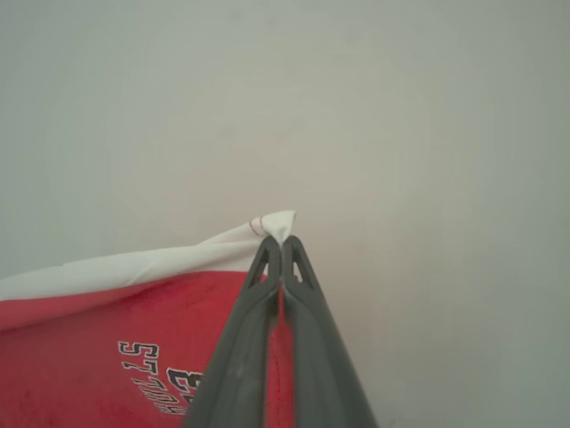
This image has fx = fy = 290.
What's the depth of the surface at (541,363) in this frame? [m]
About 0.211 metres from the camera.
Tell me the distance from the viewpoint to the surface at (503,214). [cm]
The depth is 29.9 centimetres.
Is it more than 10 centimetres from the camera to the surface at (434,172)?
yes
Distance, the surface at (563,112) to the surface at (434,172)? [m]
The distance is about 0.143 metres.
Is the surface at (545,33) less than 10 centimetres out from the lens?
no
